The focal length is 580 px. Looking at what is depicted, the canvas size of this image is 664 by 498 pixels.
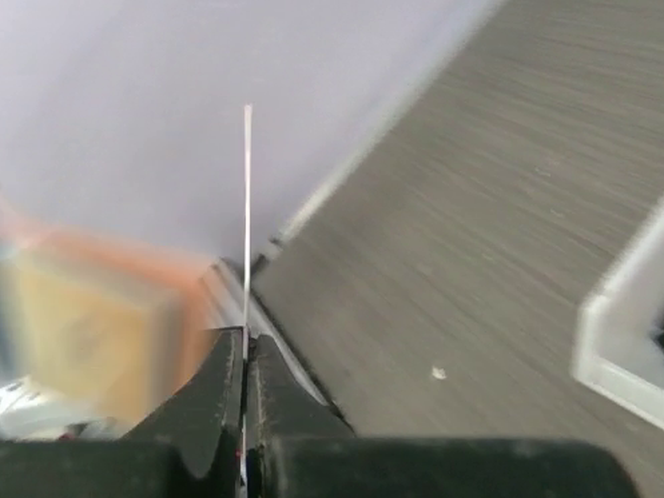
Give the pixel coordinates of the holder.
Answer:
[83, 319]

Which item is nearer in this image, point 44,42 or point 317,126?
point 44,42

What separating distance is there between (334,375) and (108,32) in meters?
0.469

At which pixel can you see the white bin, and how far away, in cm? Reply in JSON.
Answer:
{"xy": [657, 294], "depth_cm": 45.0}

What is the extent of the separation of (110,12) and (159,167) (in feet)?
0.662

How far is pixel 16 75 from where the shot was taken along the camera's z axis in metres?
0.622

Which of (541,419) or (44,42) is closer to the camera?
(541,419)

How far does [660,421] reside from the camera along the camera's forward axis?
40.8 cm

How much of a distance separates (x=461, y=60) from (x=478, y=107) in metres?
0.092

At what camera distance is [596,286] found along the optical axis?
0.509 meters

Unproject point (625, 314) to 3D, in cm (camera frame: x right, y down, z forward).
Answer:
(20.6, 4.7, 43.8)

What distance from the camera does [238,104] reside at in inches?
30.45

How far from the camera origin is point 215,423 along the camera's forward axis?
0.083m

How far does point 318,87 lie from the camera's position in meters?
0.820

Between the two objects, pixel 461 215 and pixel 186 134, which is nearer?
pixel 461 215

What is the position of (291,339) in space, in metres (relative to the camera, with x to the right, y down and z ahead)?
(-0.050, 0.110, 0.693)

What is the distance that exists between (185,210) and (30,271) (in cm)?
65.6

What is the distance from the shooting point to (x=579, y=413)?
0.466 meters

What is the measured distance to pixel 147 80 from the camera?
699 mm
